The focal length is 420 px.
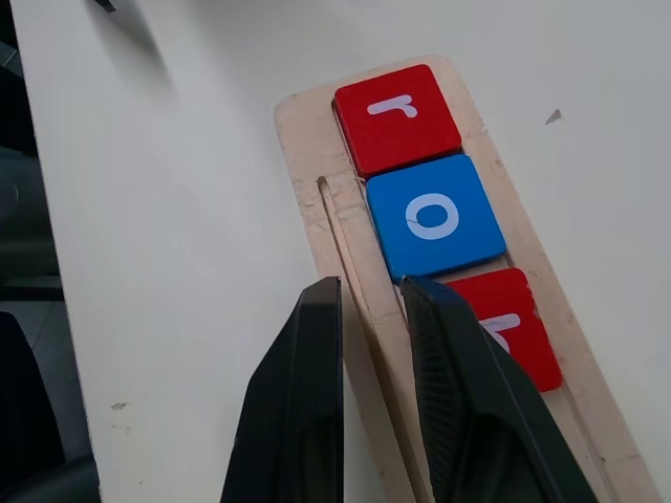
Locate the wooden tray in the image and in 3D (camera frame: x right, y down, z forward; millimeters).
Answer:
(309, 157), at (-6, -27, 124)

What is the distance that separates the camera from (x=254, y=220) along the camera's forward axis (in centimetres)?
13.6

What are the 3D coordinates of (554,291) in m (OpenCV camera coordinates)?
(0.059, 0.012, 0.109)

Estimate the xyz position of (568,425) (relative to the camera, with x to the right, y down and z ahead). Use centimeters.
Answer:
(5.7, 4.3, 9.8)

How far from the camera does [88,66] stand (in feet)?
0.52

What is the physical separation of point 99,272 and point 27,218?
8.54 inches

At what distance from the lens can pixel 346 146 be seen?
0.405 feet

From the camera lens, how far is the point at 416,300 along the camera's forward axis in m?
0.09

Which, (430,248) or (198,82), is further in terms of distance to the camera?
(198,82)

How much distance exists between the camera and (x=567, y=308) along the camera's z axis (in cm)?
10.8

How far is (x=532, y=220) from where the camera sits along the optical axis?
0.13 metres

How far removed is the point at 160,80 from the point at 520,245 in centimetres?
13.6

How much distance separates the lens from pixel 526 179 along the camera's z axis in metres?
0.13

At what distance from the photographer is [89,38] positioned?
0.16m

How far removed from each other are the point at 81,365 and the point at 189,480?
0.05 m

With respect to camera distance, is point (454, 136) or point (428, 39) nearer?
point (454, 136)

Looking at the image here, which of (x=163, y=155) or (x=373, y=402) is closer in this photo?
(x=373, y=402)

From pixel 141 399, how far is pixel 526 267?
0.389 ft
